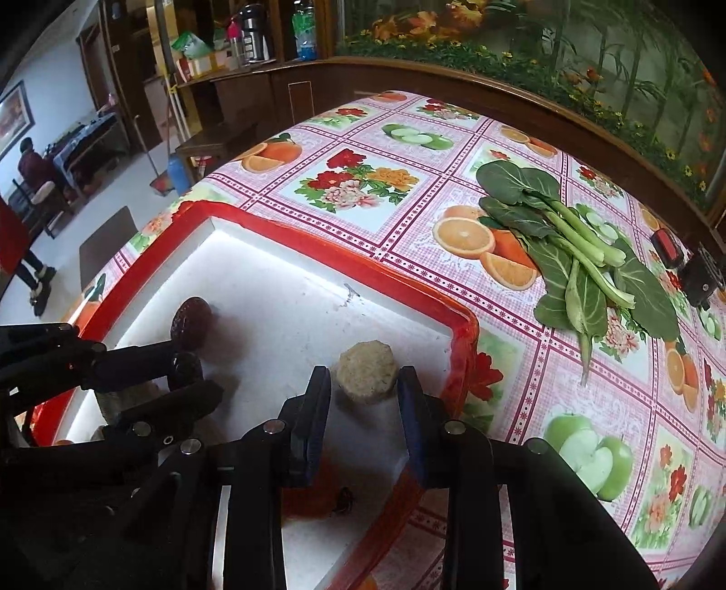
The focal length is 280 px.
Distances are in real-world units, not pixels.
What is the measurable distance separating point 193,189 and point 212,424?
21.7 centimetres

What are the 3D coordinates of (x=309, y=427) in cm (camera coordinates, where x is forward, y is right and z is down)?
(7.9, -1.6, 3.8)

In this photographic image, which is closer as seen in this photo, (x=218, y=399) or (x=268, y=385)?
(x=218, y=399)

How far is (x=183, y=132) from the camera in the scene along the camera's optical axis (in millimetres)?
1334

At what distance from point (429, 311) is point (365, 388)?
51 millimetres

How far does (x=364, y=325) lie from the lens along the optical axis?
0.149 m

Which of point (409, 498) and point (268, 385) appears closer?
point (409, 498)

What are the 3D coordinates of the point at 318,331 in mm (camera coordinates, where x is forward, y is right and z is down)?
(147, -22, 15)

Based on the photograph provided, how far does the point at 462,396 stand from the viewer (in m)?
0.101

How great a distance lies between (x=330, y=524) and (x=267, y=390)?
7.2 centimetres

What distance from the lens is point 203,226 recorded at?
0.179m

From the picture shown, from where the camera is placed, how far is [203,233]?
181 mm

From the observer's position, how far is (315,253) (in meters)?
0.150

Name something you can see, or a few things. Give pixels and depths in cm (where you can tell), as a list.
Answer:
- small black box (701, 277)
- red fruit (313, 495): 9.6 cm

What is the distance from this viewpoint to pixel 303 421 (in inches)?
3.21

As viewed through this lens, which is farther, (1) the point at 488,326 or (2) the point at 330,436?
(1) the point at 488,326

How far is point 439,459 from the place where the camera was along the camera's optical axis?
0.067m

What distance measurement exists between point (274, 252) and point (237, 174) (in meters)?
0.126
